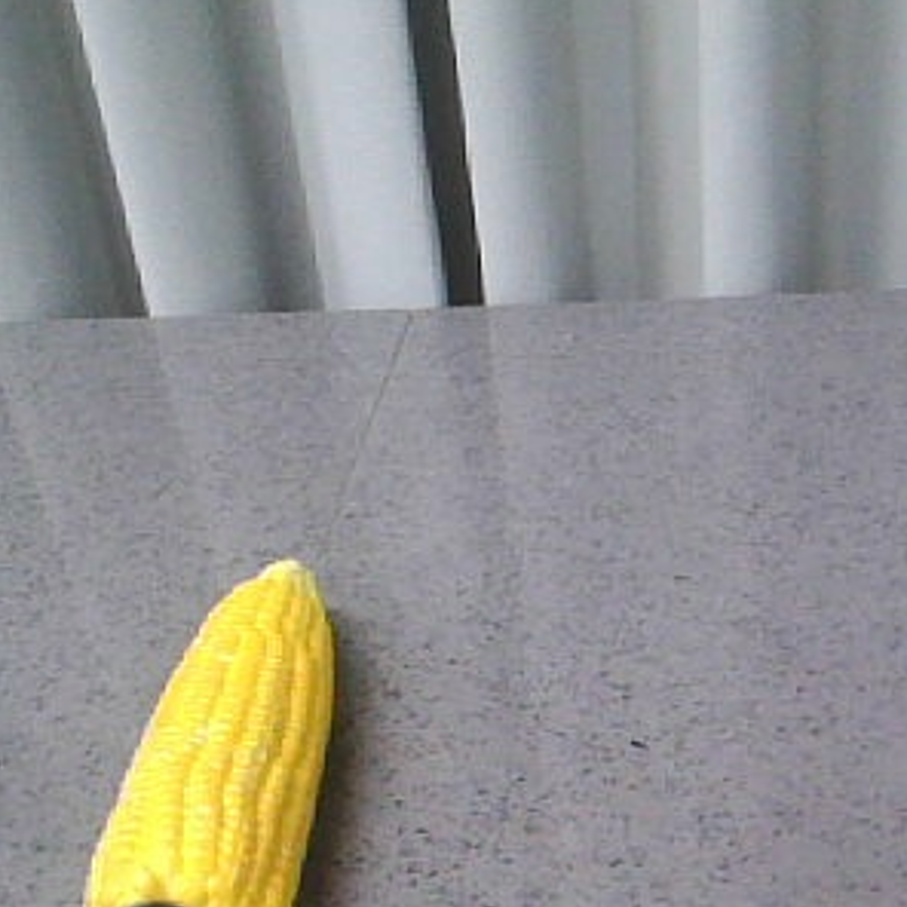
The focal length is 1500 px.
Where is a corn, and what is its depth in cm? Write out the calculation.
Pixel: (206, 828)
Edge pixels: (145, 733), (313, 800)
Size in pixels = √((313 − 145)² + (800 − 733)²) = 181 px
True size ≈ 4.8 cm
Depth = focal length × true size ÷ size in pixels = 1500 × 4.8 ÷ 181 = 39.8 cm
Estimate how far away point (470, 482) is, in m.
0.61
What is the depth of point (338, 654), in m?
0.52
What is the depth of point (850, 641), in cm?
51.0
